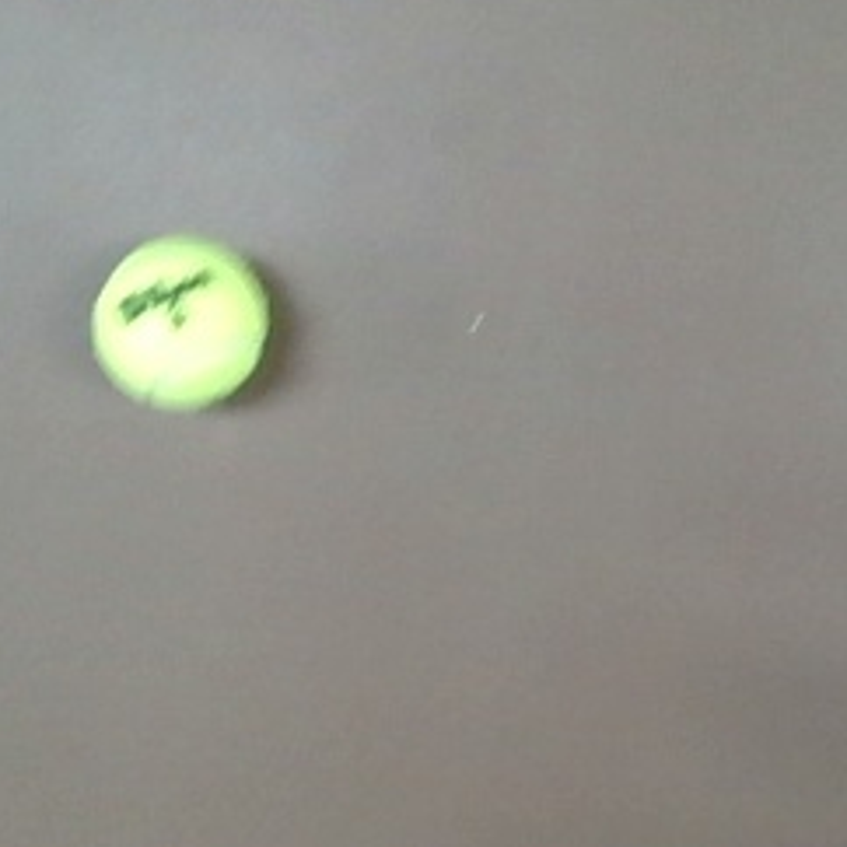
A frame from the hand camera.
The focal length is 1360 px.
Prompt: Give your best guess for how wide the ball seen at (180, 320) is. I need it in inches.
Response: 2.6 in.

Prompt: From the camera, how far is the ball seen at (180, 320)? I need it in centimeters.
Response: 53.9 cm.

